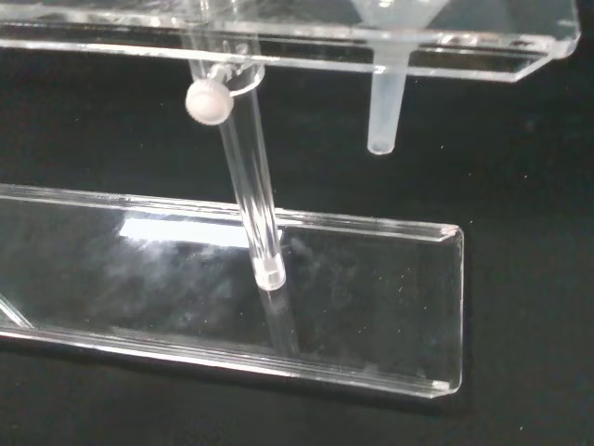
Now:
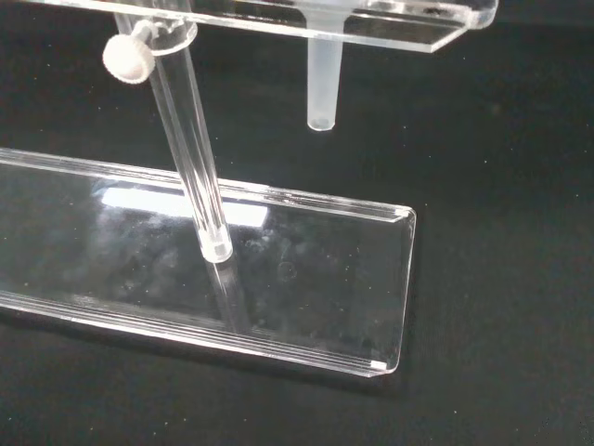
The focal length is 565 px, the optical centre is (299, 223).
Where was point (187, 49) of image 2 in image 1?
[254, 89]
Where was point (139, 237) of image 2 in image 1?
[194, 268]
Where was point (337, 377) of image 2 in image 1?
[400, 399]
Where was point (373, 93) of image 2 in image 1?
[407, 116]
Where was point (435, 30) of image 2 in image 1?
[516, 60]
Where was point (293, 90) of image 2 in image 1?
[329, 118]
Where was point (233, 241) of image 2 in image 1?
[286, 268]
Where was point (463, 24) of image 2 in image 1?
[547, 54]
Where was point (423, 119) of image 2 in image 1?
[459, 139]
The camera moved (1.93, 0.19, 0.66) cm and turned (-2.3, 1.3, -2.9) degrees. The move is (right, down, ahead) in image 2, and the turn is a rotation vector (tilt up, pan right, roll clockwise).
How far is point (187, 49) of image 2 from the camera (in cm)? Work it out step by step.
Same point in image 1: (254, 89)
Lens distortion: small
With the camera's turn undone = (254, 89) rotated by (2.3, -1.3, 2.9) degrees = (248, 62)
Disparity in x = 248 - 187 = 61 px
Pixels from centre = 248 - 299 = -51 px
Depth = (focal length * move right - pixels from centre * move ahead) / disparity = (565 * 1.93 - (-51) * 0.66) / 61 = (1090.45 - (-33.66)) / 61 = 1124.11 / 61 = 18.4 cm
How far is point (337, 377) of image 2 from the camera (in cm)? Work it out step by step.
Same point in image 1: (400, 399)
Lens distortion: small
With the camera's turn undone = (400, 399) rotated by (2.3, -1.3, 2.9) degrees = (377, 378)
Disparity in x = 377 - 337 = 40 px
Pixels from centre = 377 - 299 = 78 px
Depth = (focal length * move right - pixels from centre * move ahead) / disparity = (565 * 1.93 - 78 * 0.66) / 40 = (1090.45 - 51.48) / 40 = 1038.97 / 40 = 26.0 cm
